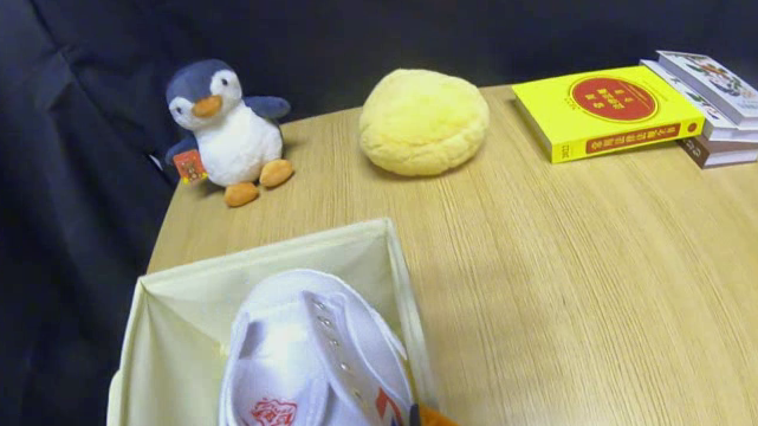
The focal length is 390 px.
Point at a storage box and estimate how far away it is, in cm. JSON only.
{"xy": [163, 392], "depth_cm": 23.8}
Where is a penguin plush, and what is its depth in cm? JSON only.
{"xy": [226, 120], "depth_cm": 44.1}
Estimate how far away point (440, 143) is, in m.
0.427
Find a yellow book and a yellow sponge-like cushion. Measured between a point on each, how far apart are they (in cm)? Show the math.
Yellow book: pixel (610, 110), depth ~ 45.1 cm
Yellow sponge-like cushion: pixel (426, 108), depth ~ 40.8 cm
Difference in the image plane ~ 27.1 cm
Depth difference = 45.1 - 40.8 = 4.3 cm
Total distance = sqrt(difference in the image plane**2 + depth difference**2) = sqrt(27.1**2 + 4.3**2) = 27.4 cm
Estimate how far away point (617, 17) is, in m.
0.494
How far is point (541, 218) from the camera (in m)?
0.426
